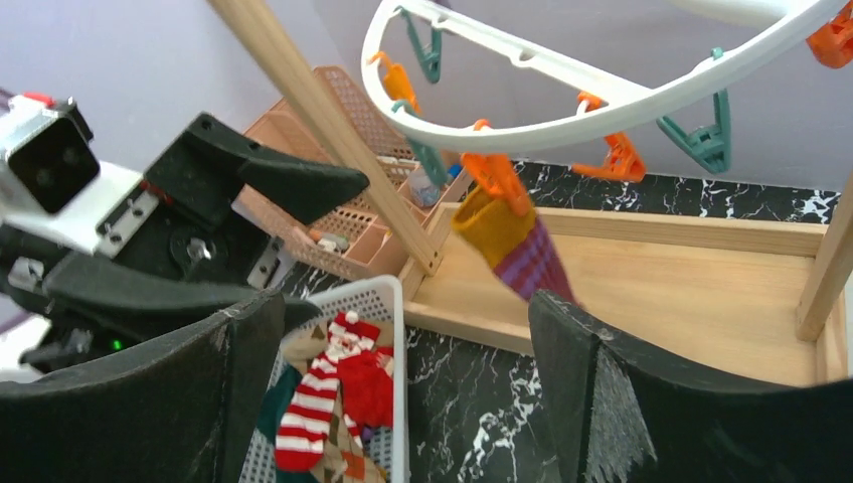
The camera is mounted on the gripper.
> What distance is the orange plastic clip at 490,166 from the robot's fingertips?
approx 141 millimeters
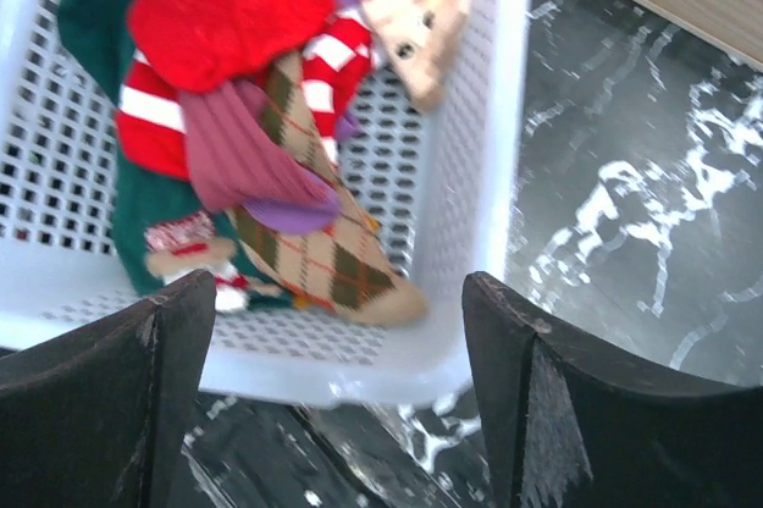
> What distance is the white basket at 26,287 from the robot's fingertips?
approx 205 millimeters
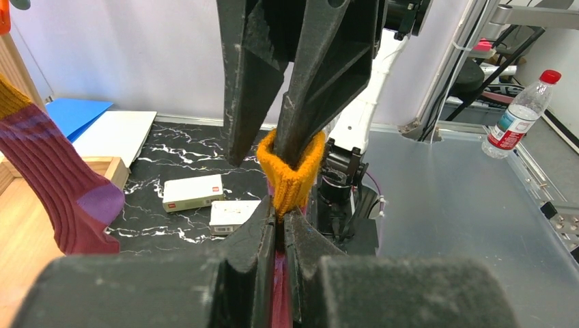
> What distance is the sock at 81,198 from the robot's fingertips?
approx 277 millimeters
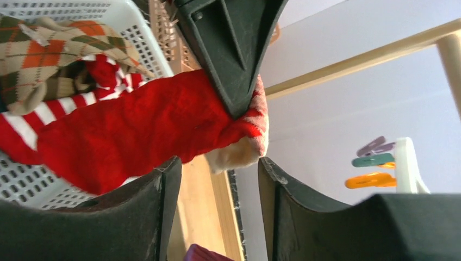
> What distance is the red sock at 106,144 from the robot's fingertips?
approx 85 millimeters
